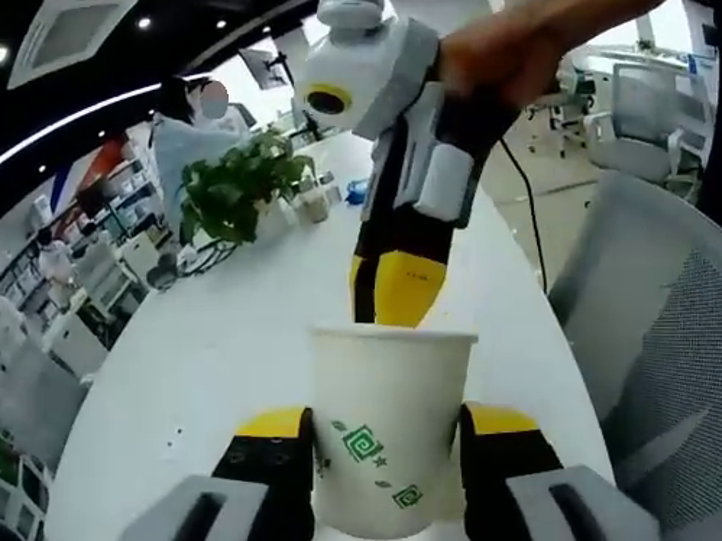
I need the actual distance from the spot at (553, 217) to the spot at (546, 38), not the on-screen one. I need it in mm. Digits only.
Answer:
1866
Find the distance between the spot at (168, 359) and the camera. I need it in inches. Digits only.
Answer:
23.3
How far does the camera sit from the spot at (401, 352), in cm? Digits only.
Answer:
9.1
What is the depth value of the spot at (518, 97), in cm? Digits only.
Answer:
15.0
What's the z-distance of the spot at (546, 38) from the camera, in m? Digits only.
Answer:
0.120
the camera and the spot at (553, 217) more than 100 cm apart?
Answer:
yes
